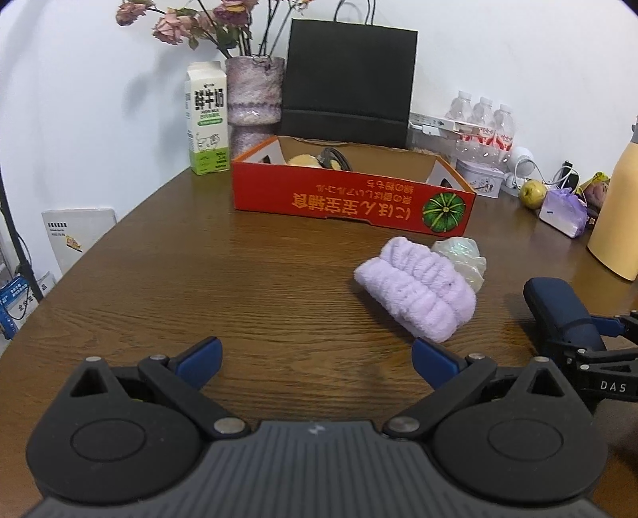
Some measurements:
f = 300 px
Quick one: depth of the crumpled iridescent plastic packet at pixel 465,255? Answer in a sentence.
The distance from the camera to the crumpled iridescent plastic packet at pixel 465,255 is 0.235 m.
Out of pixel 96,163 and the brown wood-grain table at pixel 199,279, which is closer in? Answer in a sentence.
When pixel 96,163 and the brown wood-grain table at pixel 199,279 are compared by distance to the camera, the closer is the brown wood-grain table at pixel 199,279.
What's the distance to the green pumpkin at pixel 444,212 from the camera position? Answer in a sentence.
The camera sees the green pumpkin at pixel 444,212 at a depth of 0.361 m.
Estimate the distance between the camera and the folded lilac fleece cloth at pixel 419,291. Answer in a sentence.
From where the picture was taken, the folded lilac fleece cloth at pixel 419,291 is about 0.205 m away.
